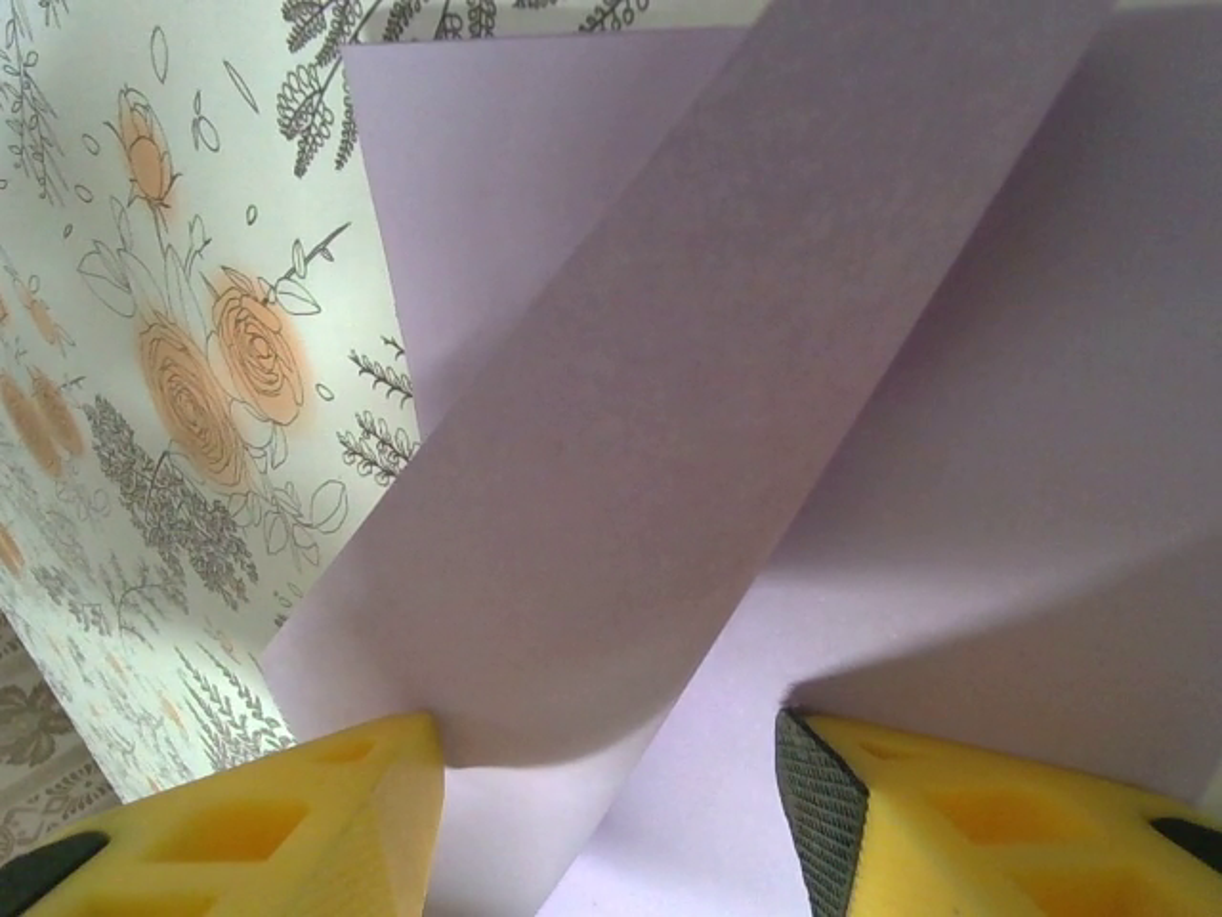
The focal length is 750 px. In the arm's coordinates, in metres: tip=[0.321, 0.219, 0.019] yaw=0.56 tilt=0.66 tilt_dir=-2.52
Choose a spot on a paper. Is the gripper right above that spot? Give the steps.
Paper: at (764, 344)
Going straight down, the gripper lands at: (626, 742)
Gap right in the image ≈ 0.014 m
Gap up in the image ≈ 0.055 m
Image right, in the arm's axes = (cos(yaw), sin(yaw)) = (cos(0.56), sin(0.56)) = (0.847, 0.531)
Image up, in the arm's axes = (-sin(yaw), cos(yaw)) = (-0.531, 0.847)
Move = gap right × image right + gap up × image up = 0.014 × (0.847, 0.531) + 0.055 × (-0.531, 0.847) = (-0.017, 0.054) m
Goal = tip + move = (0.321, 0.219) + (-0.017, 0.054) = (0.304, 0.273) m
Distance to move = √((-0.017)² + 0.054²) = 0.057 m
Lined up (within 0.02 m)? 0.057 ≥ 0.02, so no
